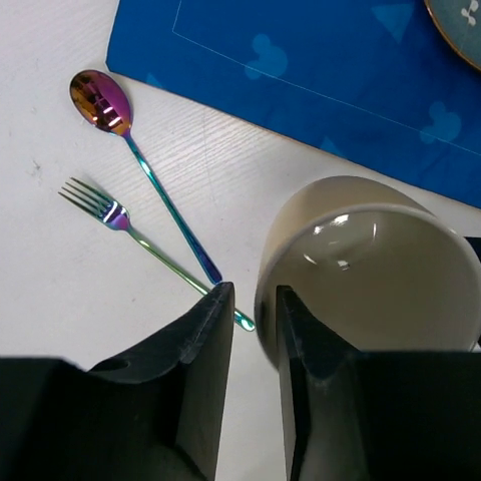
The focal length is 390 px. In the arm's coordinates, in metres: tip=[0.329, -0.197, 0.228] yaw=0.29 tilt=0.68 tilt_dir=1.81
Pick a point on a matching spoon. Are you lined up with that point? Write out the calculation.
Matching spoon: pixel (100, 100)
Where the gripper would land if lowered vertically: (254, 283)
Error right in the picture ≈ -0.120 m
Error up in the picture ≈ 0.097 m
Picture right, in the arm's axes = (cos(yaw), sin(yaw)) = (cos(0.29), sin(0.29)) = (0.958, 0.286)
Picture up, in the arm's axes = (-sin(yaw), cos(yaw)) = (-0.286, 0.958)
Move = error right × picture right + error up × picture up = -0.120 × (0.958, 0.286) + 0.097 × (-0.286, 0.958) = (-0.143, 0.059) m
Target = tip + move = (0.329, -0.197) + (-0.143, 0.059) = (0.186, -0.138) m
Distance to move = √((-0.143)² + 0.059²) = 0.155 m
Lined up (within 0.02 m)? 0.155 ≥ 0.02, so no
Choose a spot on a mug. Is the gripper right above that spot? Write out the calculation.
Mug: pixel (377, 268)
Where the gripper would land if lowered vertically: (254, 283)
Error right in the picture ≈ 0.066 m
Error up in the picture ≈ -0.006 m (measured parallel to the ground, though from here the point appears above the landing spot)
Picture right, in the arm's axes = (cos(yaw), sin(yaw)) = (cos(0.29), sin(0.29)) = (0.958, 0.286)
Picture up, in the arm's axes = (-sin(yaw), cos(yaw)) = (-0.286, 0.958)
Move = error right × picture right + error up × picture up = 0.066 × (0.958, 0.286) + (-0.006) × (-0.286, 0.958) = (0.065, 0.013) m
Target = tip + move = (0.329, -0.197) + (0.065, 0.013) = (0.394, -0.184) m
Distance to move = √(0.065² + 0.013²) = 0.066 m
Lined up (within 0.02 m)? 0.066 ≥ 0.02, so no
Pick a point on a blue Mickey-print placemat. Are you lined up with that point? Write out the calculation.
Blue Mickey-print placemat: pixel (357, 79)
Where the gripper would land if lowered vertically: (254, 283)
Error right in the picture ≈ 0.085 m
Error up in the picture ≈ 0.118 m
Picture right, in the arm's axes = (cos(yaw), sin(yaw)) = (cos(0.29), sin(0.29)) = (0.958, 0.286)
Picture up, in the arm's axes = (-sin(yaw), cos(yaw)) = (-0.286, 0.958)
Move = error right × picture right + error up × picture up = 0.085 × (0.958, 0.286) + 0.118 × (-0.286, 0.958) = (0.048, 0.137) m
Target = tip + move = (0.329, -0.197) + (0.048, 0.137) = (0.377, -0.060) m
Distance to move = √(0.048² + 0.137²) = 0.145 m
Lined up (within 0.02 m)? 0.145 ≥ 0.02, so no
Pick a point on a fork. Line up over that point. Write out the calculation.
Fork: pixel (103, 207)
Where the gripper would land if lowered vertically: (254, 283)
Error right in the picture ≈ -0.133 m
Error up in the picture ≈ 0.010 m
Picture right, in the arm's axes = (cos(yaw), sin(yaw)) = (cos(0.29), sin(0.29)) = (0.958, 0.286)
Picture up, in the arm's axes = (-sin(yaw), cos(yaw)) = (-0.286, 0.958)
Move = error right × picture right + error up × picture up = -0.133 × (0.958, 0.286) + 0.010 × (-0.286, 0.958) = (-0.130, -0.028) m
Target = tip + move = (0.329, -0.197) + (-0.130, -0.028) = (0.199, -0.225) m
Distance to move = √((-0.130)² + (-0.028)²) = 0.133 m
Lined up to begin with (within 0.02 m)? 0.133 ≥ 0.02, so no
